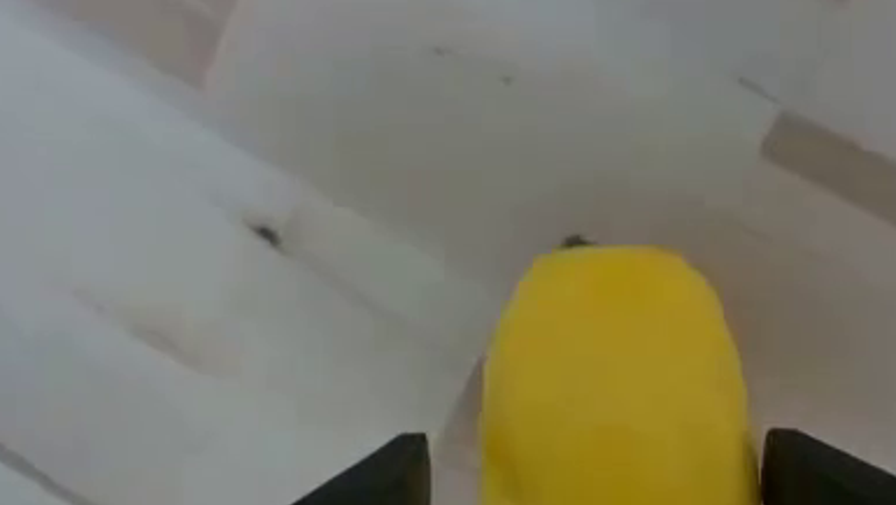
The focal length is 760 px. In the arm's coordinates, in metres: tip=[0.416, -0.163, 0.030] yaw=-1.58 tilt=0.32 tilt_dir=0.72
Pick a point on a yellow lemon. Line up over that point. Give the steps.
Yellow lemon: pixel (617, 413)
Spot straight below the gripper: (595, 467)
Offset right in the image ≈ 0.003 m
Offset up in the image ≈ 0.009 m
Image right, in the arm's axes = (cos(yaw), sin(yaw)) = (cos(-1.58), sin(-1.58)) = (-0.009, -1.000)
Image up, in the arm's axes = (-sin(yaw), cos(yaw)) = (1.000, -0.009)
Move = offset right × image right + offset up × image up = 0.003 × (-0.009, -1.000) + 0.009 × (1.000, -0.009) = (0.009, -0.003) m
Goal = tip + move = (0.416, -0.163) + (0.009, -0.003) = (0.425, -0.166) m
Distance to move = √(0.009² + (-0.003)²) = 0.009 m
Lined up to begin with (within 0.02 m)? 0.009 < 0.02, so yes
